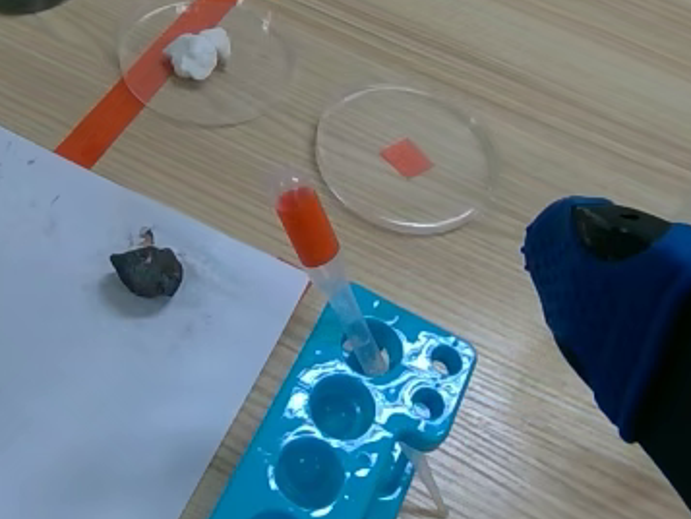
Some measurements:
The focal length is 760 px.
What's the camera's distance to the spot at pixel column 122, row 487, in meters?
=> 0.272
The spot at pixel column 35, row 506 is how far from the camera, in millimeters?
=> 262
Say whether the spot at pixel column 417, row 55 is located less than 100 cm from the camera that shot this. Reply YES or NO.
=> YES
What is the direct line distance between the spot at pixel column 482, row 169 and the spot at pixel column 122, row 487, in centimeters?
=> 22.5
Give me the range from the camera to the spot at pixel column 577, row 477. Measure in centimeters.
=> 30.9
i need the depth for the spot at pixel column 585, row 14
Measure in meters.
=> 0.468
